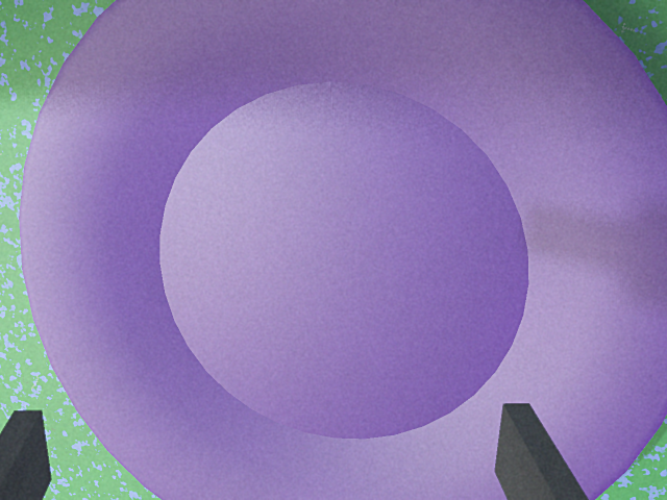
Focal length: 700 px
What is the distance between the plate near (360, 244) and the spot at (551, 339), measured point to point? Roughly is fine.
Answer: 3 inches
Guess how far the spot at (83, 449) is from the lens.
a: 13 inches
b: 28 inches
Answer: a
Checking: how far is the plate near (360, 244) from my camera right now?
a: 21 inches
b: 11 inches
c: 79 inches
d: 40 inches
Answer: b
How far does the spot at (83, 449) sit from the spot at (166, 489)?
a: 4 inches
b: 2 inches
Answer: b
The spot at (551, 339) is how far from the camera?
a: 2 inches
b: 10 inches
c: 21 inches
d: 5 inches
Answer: b
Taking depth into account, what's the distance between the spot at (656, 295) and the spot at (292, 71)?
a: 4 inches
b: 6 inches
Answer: b
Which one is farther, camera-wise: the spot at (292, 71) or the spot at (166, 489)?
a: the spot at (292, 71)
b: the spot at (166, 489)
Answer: b
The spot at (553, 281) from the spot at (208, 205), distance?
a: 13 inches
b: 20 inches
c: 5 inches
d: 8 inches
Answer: c
